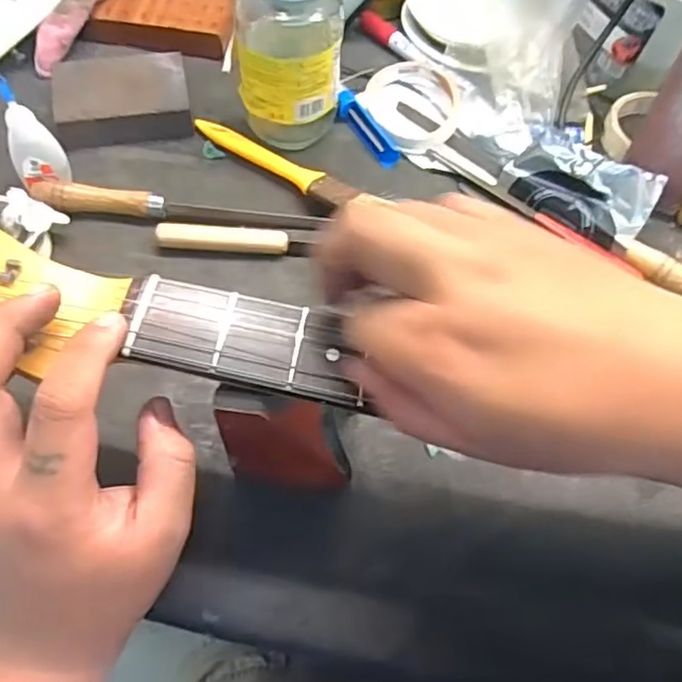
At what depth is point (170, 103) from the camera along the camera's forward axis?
478 mm

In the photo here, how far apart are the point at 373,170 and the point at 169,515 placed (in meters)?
0.31

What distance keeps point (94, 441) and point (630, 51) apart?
49.1 centimetres

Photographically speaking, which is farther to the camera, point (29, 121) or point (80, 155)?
point (80, 155)

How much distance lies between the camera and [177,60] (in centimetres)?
48.7

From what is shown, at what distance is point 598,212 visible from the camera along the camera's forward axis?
0.45 meters

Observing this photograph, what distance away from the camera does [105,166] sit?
453 millimetres

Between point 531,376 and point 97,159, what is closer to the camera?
point 531,376

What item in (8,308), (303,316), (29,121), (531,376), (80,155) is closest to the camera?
(531,376)

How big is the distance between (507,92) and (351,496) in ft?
1.12

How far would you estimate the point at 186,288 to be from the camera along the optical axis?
28.2 centimetres

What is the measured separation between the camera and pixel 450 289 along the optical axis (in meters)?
0.21

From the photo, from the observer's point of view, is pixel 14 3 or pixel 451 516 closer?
pixel 451 516

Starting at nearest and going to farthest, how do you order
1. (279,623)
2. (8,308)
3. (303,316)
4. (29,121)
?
(8,308), (303,316), (279,623), (29,121)

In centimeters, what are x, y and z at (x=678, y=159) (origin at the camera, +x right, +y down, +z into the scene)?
(23.7, -12.7, 42.8)

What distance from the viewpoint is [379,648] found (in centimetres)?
32.0

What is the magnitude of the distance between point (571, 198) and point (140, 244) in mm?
312

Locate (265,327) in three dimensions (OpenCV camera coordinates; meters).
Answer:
(-0.035, -0.006, 0.280)

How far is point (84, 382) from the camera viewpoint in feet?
0.78

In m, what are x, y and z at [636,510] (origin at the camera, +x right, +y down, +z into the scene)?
(0.172, 0.099, 0.354)

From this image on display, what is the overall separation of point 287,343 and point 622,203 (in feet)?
0.97

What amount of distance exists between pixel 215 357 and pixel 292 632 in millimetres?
157

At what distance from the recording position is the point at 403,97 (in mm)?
505
